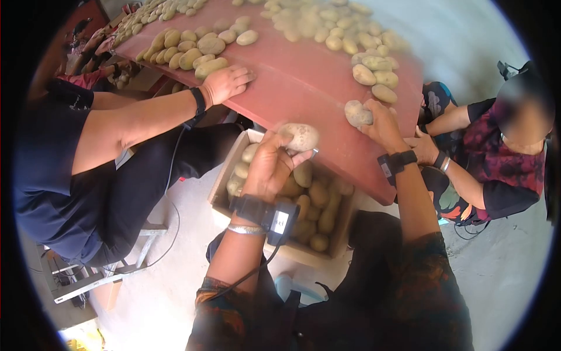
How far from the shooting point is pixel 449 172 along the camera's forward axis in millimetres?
359

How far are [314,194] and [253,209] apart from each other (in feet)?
1.067

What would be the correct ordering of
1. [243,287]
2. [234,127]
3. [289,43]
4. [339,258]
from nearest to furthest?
1. [243,287]
2. [289,43]
3. [339,258]
4. [234,127]

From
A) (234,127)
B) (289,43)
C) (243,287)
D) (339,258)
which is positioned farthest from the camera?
(234,127)

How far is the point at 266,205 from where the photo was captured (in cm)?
27.1

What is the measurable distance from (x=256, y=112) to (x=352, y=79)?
0.983ft

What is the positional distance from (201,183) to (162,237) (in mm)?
342

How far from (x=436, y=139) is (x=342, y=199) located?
0.561m

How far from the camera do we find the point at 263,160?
0.263 meters

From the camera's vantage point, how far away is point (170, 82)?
0.621m

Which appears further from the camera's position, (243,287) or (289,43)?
(289,43)

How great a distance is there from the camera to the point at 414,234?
0.249 m

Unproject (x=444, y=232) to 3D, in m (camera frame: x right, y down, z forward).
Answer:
(1.000, 0.324, 0.758)

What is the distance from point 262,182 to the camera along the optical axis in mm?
267

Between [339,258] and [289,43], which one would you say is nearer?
[289,43]

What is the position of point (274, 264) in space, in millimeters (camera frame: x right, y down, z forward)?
(-47, 353, 705)

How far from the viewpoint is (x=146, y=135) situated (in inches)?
10.00

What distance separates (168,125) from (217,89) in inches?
5.82

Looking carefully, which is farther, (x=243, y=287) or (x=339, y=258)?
(x=339, y=258)

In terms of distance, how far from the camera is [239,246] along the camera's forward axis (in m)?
0.246

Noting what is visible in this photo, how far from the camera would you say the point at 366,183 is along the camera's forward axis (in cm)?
37.1

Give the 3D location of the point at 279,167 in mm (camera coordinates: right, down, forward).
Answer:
(-10, -23, 296)

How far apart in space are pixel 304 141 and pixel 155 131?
282 millimetres
